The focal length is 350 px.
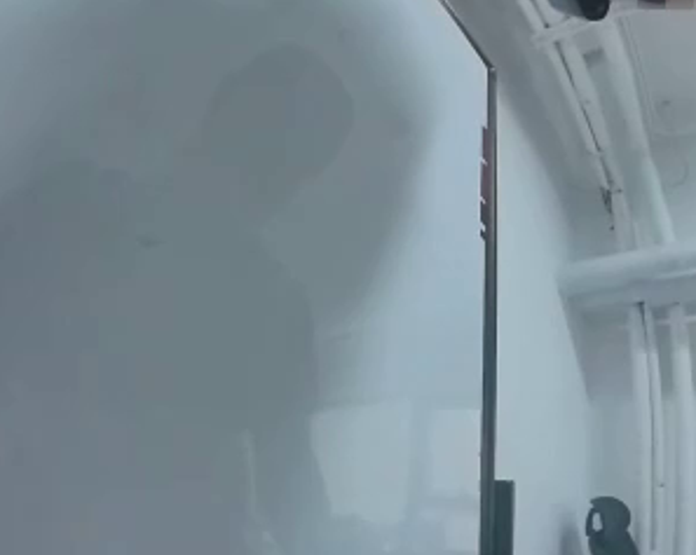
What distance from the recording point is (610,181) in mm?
1706

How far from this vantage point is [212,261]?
17.0 cm

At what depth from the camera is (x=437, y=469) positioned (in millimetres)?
216

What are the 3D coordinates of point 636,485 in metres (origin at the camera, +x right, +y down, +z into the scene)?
(1.251, 0.883, 1.022)

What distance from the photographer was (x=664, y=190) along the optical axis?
1564 millimetres

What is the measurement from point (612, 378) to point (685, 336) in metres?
0.46

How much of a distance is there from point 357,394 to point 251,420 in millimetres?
64

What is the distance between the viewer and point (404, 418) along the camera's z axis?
213 millimetres

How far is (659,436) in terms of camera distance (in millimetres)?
1037

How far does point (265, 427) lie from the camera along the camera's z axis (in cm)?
15.9

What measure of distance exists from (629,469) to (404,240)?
1820 mm

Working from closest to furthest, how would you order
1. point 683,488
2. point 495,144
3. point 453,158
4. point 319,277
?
point 319,277
point 453,158
point 495,144
point 683,488

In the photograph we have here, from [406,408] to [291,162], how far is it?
0.16m

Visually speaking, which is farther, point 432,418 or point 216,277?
point 432,418

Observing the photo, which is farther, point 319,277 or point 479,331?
point 479,331

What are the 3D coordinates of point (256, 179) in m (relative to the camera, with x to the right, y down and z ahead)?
(-0.048, -0.051, 0.198)

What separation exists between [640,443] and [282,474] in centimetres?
170.4

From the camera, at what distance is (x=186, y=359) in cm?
14.9

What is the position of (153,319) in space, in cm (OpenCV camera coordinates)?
(-7.9, 1.3, 14.7)

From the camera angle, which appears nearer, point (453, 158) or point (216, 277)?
point (216, 277)

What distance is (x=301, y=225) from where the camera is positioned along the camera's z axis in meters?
0.21

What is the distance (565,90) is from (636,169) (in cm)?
58.3

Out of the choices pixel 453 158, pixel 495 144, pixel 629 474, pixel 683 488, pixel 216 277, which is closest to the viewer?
pixel 216 277
